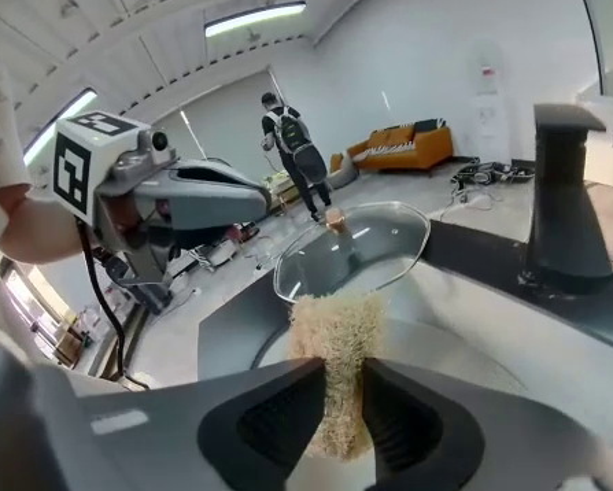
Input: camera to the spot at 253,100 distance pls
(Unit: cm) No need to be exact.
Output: 354 centimetres
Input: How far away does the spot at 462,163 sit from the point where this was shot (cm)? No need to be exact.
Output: 211 centimetres
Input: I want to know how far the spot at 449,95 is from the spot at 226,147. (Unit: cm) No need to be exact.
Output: 369 centimetres
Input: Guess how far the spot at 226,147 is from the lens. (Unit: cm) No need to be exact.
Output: 373 centimetres
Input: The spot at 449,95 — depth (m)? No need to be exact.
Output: 1.84 metres
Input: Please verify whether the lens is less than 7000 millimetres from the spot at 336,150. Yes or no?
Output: yes
